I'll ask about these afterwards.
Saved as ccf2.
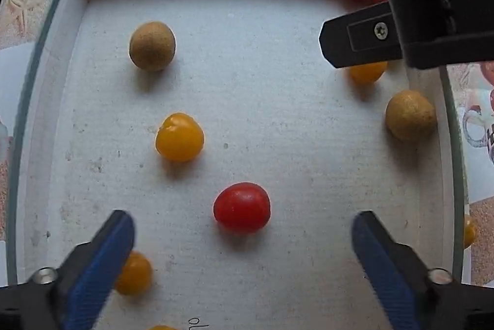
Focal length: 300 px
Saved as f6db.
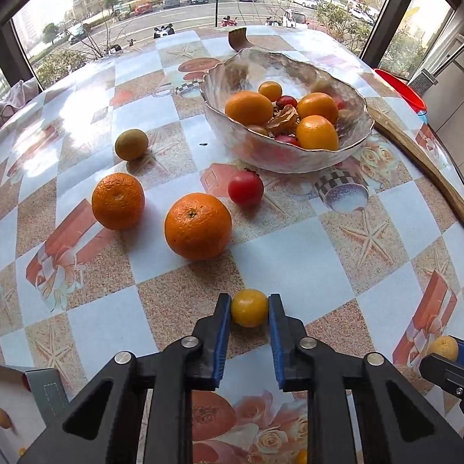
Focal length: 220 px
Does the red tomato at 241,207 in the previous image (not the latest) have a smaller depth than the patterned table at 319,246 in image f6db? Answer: Yep.
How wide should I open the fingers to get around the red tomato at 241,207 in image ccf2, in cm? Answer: Around 2.5 cm.
